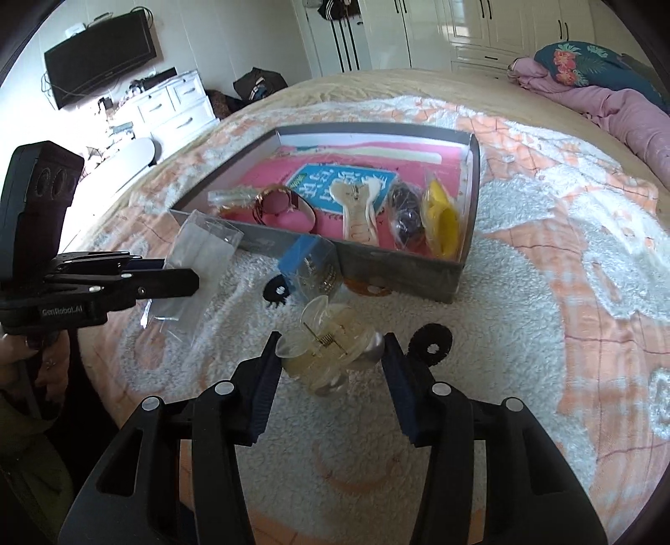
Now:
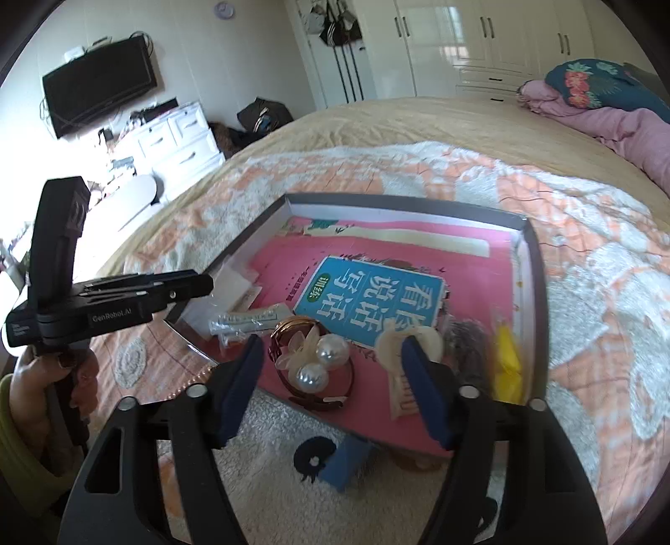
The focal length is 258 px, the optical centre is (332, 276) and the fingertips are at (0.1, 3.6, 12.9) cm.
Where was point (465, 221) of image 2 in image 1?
[421, 139]
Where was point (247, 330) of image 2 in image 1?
[236, 199]
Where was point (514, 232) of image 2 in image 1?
[463, 147]
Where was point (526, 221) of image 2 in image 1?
[471, 137]
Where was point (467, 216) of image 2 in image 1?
[422, 134]
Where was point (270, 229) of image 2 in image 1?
[262, 154]
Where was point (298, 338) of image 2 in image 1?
[277, 200]
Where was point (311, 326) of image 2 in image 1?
[287, 193]
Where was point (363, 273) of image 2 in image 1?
[333, 171]
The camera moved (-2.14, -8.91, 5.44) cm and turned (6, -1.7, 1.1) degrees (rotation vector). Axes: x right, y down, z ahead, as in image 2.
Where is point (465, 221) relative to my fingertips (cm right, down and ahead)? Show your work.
Same point in image 1: (421, 139)
Lens distortion: too large to triangulate
Depth by eye ≈ 24.1 cm
Right of the camera ≈ 13.9 cm
Down from the camera ≈ -5.7 cm
From the fingertips = (right, down, depth) − fingertips = (13.9, -5.7, 24.1) − (0.1, 3.6, 12.9) = (13.8, -9.3, 11.2) cm
If I closed now, would that point be between the fingertips? no
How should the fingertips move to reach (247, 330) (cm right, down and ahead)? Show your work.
Same point in image 1: (236, 199)
Lens distortion: too large to triangulate
Depth by eye ≈ 19.3 cm
Right of the camera ≈ -6.8 cm
Down from the camera ≈ 4.3 cm
From the fingertips = (right, down, depth) − fingertips = (-6.8, 4.3, 19.3) − (0.1, 3.6, 12.9) = (-6.9, 0.7, 6.4) cm
If I closed now, would that point be between the fingertips? no
